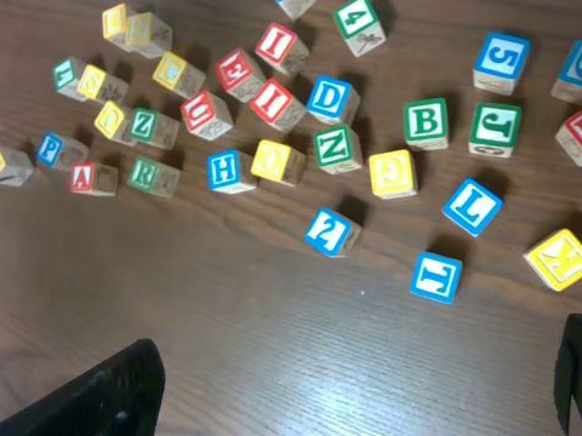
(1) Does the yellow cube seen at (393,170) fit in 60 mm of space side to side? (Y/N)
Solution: Y.
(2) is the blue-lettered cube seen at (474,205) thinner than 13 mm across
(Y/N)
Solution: N.
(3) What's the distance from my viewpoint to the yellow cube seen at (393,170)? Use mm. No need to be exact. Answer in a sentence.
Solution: The range from the camera to the yellow cube seen at (393,170) is 291 mm.
